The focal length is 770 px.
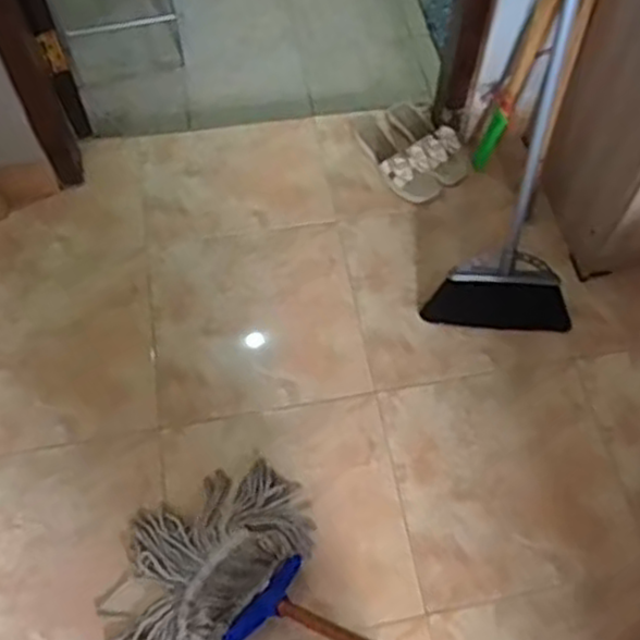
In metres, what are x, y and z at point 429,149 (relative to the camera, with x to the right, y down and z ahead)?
(0.243, -0.378, 1.692)

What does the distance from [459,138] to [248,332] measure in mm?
661

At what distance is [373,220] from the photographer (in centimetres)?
163.3

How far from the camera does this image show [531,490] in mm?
1386

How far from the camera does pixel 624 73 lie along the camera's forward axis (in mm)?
1344

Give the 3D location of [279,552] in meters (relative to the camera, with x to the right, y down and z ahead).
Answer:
(-0.066, 0.385, 1.311)

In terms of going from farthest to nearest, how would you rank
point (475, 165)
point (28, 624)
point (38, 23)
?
point (475, 165)
point (38, 23)
point (28, 624)

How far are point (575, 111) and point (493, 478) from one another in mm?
725

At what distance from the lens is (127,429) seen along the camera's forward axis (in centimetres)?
143.6

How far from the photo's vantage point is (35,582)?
1.299 meters

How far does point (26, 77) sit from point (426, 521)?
1091 mm

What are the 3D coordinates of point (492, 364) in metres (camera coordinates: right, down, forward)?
(0.346, 0.088, 1.534)

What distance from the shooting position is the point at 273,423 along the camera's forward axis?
57.38 inches

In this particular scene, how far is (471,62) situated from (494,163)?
0.245 m

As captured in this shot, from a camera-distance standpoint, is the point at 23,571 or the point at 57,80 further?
the point at 57,80

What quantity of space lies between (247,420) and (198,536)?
22.9 cm

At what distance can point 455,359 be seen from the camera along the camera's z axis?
1.538 m

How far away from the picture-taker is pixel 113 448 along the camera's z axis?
1419 millimetres

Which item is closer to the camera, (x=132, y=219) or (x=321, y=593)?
(x=321, y=593)

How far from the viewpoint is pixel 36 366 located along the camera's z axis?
4.723ft

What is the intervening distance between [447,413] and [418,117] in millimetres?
726

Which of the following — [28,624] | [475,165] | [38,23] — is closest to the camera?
[28,624]

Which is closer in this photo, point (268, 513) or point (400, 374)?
point (268, 513)
